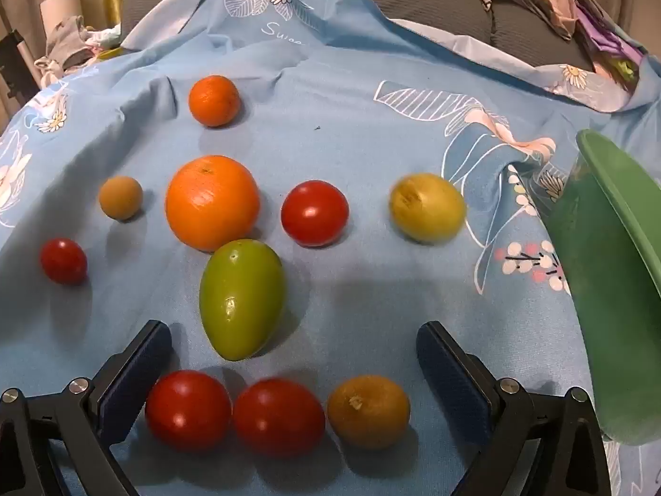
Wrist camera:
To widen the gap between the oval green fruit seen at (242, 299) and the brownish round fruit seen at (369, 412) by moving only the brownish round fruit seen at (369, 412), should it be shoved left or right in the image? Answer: right
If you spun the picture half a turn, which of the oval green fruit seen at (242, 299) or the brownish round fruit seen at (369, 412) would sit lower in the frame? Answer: the oval green fruit
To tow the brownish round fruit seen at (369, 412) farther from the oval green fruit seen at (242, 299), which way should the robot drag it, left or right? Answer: right
